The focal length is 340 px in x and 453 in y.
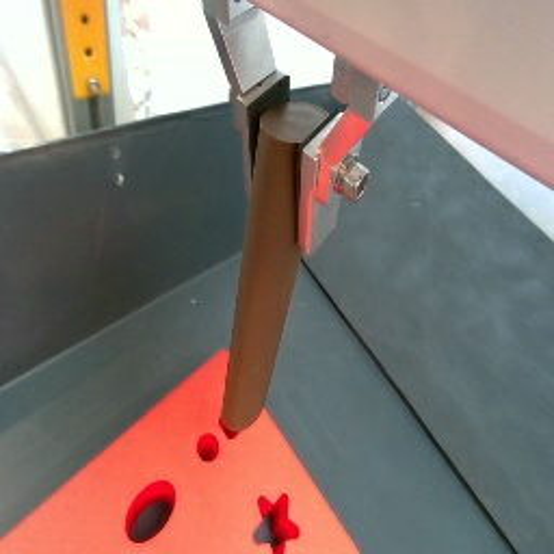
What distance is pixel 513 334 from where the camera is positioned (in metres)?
0.365

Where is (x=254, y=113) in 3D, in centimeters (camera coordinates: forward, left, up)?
(12.8, 0.6, 4.6)

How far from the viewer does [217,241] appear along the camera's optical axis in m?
0.417

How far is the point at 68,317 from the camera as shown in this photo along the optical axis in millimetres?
317

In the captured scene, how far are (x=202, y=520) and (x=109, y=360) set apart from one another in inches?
6.31

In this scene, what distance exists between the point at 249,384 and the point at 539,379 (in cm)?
33.5

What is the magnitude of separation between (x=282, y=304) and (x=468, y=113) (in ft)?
0.366

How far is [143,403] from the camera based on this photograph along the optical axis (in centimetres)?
32.6

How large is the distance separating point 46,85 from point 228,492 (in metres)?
0.344

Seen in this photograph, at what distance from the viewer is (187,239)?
38.3 cm

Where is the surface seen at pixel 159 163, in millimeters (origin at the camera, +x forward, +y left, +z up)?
(324, 107, 82)

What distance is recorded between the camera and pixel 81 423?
30.2cm

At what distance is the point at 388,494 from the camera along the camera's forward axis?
0.347m

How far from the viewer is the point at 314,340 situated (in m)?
0.418

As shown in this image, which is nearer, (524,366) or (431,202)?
(524,366)

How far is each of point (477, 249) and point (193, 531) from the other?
1.199 ft

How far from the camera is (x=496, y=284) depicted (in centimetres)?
37.6

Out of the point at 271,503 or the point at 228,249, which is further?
the point at 228,249

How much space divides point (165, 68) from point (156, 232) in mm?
124

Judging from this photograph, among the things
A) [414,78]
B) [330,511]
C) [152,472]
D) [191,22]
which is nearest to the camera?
[414,78]

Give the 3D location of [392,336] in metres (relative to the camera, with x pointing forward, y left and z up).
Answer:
(0.414, -0.150, -0.055)

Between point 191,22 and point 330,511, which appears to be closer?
point 330,511

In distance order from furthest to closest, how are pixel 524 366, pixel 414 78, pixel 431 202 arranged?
pixel 431 202 → pixel 524 366 → pixel 414 78
